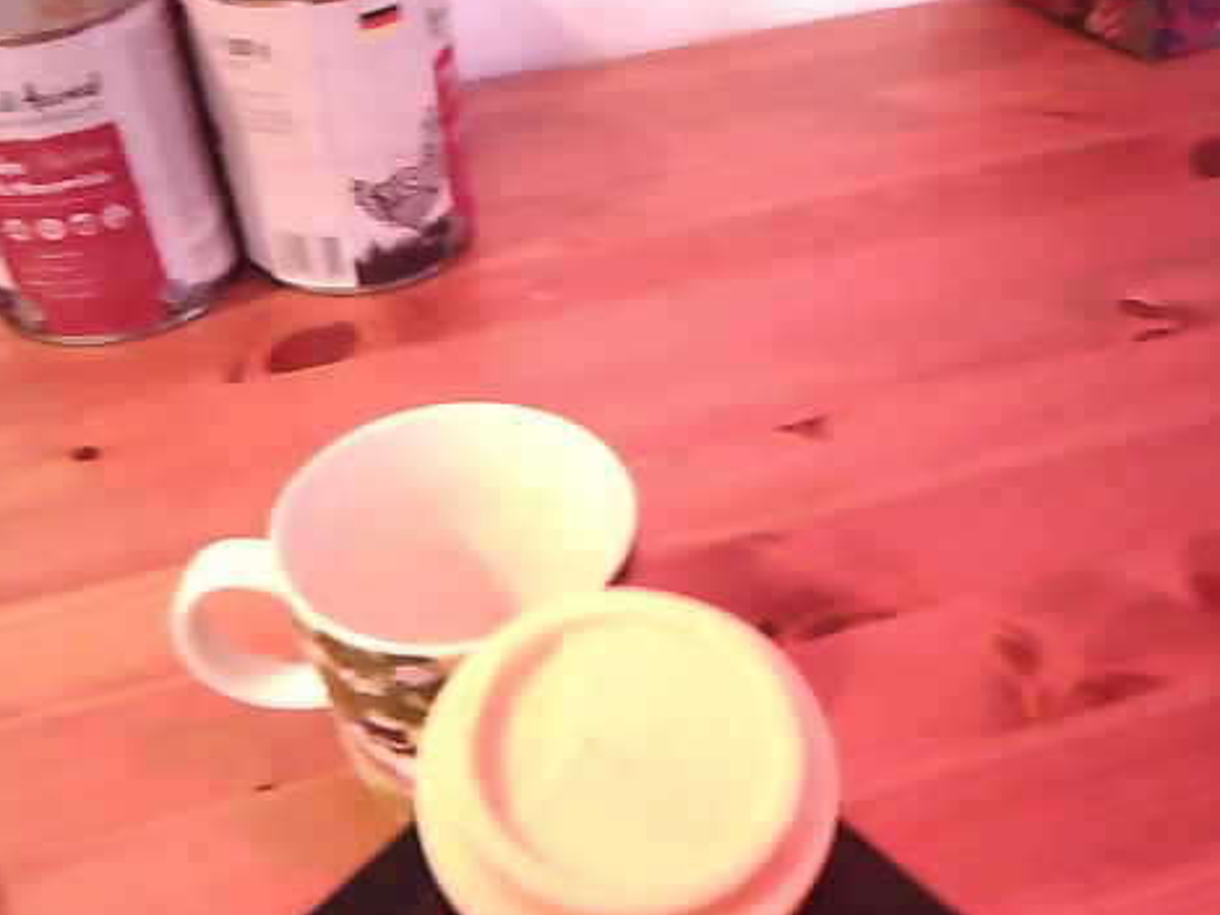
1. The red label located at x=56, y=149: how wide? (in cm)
5.4
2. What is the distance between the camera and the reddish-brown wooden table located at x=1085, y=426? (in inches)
15.7
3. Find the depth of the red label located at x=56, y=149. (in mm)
411
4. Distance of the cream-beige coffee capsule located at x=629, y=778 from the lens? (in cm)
9.4
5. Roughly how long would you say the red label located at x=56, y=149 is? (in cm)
7.7
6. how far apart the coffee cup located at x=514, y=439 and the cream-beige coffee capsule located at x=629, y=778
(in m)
0.177
